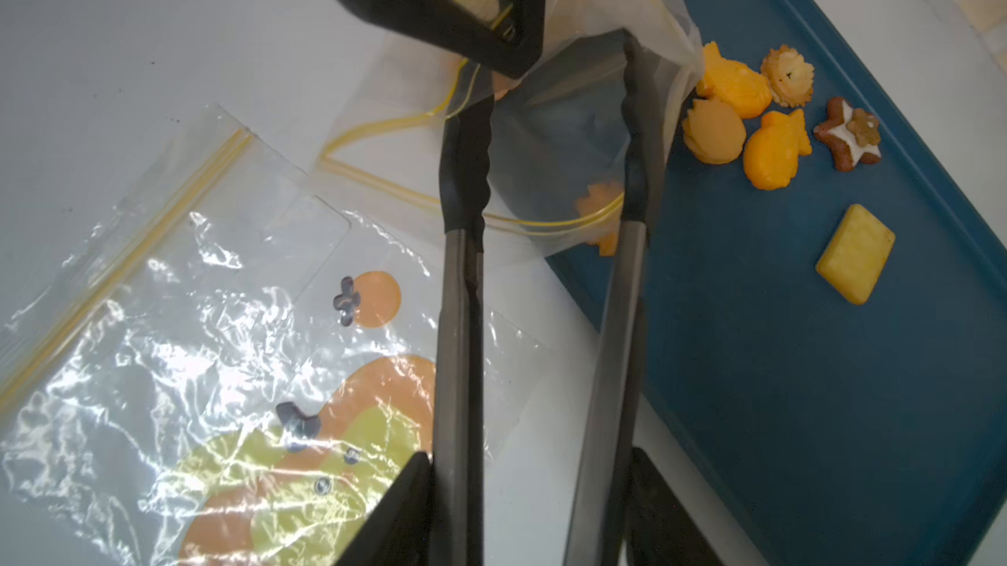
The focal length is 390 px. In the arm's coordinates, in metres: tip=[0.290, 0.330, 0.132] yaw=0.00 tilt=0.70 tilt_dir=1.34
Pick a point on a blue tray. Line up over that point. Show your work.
Blue tray: at (860, 424)
Going straight down, the gripper lands at: (481, 403)
Error right in the picture ≈ 0.239 m
Error up in the picture ≈ -0.016 m
Picture right, in the arm's axes = (cos(yaw), sin(yaw)) = (cos(0.00), sin(0.00)) = (1.000, 0.000)
Picture up, in the arm's axes = (-sin(yaw), cos(yaw)) = (0.000, 1.000)
Move = error right × picture right + error up × picture up = 0.239 × (1.000, 0.000) + (-0.016) × (0.000, 1.000) = (0.239, -0.016) m
New position = tip + move = (0.290, 0.330) + (0.239, -0.016) = (0.529, 0.314) m
Length of the move = √(0.239² + (-0.016)²) = 0.240 m
Lined up before the move (within 0.02 m)? 0.240 ≥ 0.02, so no
